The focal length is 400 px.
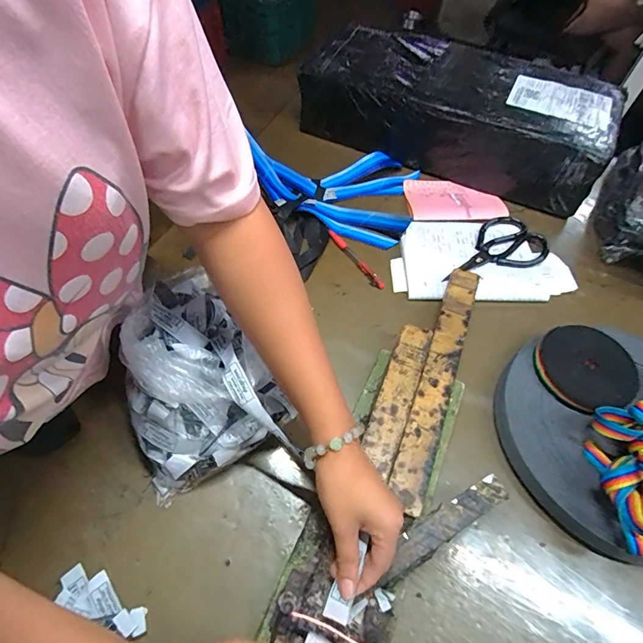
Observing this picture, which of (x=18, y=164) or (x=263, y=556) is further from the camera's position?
(x=263, y=556)

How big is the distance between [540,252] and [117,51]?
24.01 inches

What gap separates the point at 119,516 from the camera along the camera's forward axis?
419 mm

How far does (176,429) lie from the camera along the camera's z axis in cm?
39.6

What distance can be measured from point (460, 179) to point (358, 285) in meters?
0.288

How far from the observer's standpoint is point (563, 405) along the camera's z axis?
462mm

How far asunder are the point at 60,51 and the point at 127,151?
0.057 metres

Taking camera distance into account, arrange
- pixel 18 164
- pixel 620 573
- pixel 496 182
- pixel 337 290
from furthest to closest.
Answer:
pixel 496 182 → pixel 337 290 → pixel 620 573 → pixel 18 164

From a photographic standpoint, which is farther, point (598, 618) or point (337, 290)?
point (337, 290)

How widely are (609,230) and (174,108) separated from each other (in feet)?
2.181

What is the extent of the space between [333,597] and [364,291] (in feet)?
1.226

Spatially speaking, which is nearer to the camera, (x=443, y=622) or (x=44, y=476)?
(x=443, y=622)

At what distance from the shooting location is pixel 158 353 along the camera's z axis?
364mm

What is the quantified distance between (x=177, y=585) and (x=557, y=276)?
61.8 cm

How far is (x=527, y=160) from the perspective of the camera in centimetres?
63.4

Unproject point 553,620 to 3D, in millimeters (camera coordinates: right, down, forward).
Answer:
(218, 282, 378)

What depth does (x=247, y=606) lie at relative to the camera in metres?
0.378

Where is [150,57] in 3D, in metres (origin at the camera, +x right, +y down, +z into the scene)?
(-0.091, -0.141, 0.215)

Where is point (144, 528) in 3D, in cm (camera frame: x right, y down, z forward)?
(-18.3, 21.3, 41.4)

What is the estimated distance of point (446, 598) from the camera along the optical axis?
38.6cm

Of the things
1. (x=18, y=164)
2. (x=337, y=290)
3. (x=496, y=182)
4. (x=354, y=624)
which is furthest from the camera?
(x=496, y=182)

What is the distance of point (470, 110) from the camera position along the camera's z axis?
0.620 meters

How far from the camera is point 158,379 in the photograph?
369 mm
